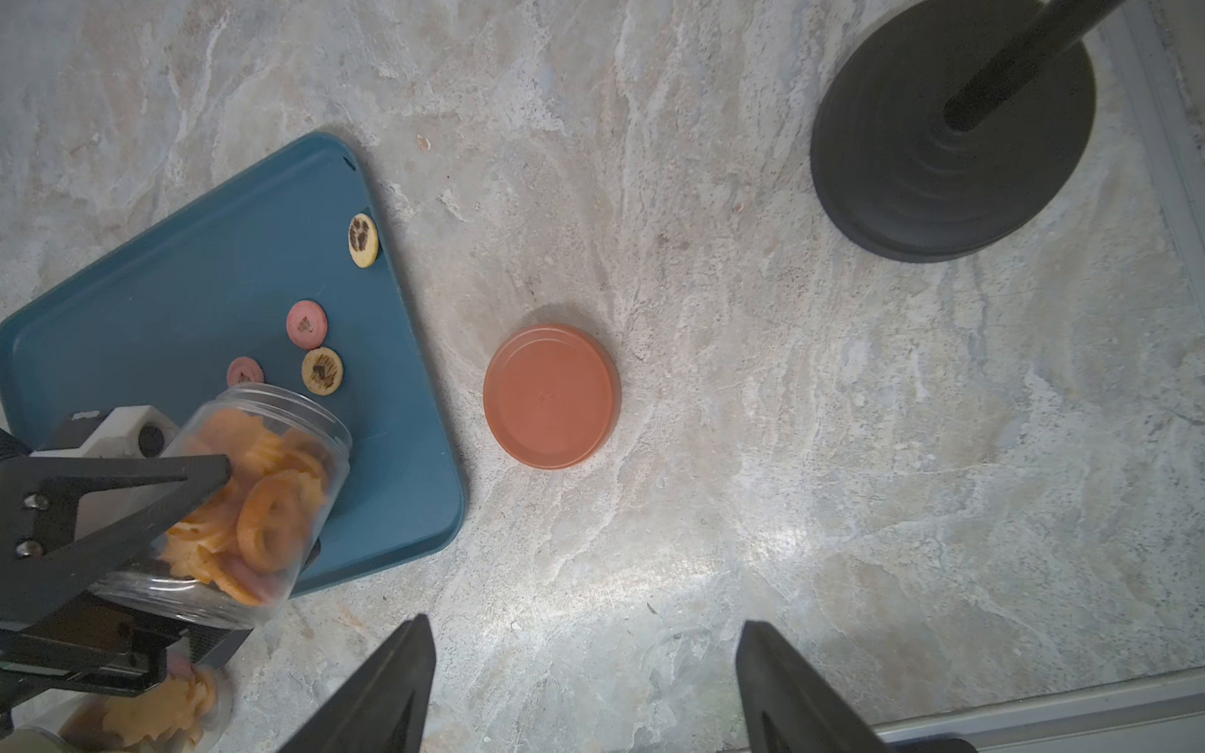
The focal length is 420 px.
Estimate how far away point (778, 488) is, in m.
0.25
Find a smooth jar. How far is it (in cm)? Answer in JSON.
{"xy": [294, 457], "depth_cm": 24.4}
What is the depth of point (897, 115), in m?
0.21
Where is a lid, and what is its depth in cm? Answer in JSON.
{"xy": [551, 396], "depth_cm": 25.6}
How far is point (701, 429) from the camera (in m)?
0.25
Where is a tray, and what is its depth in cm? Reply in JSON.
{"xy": [195, 261], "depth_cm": 31.5}
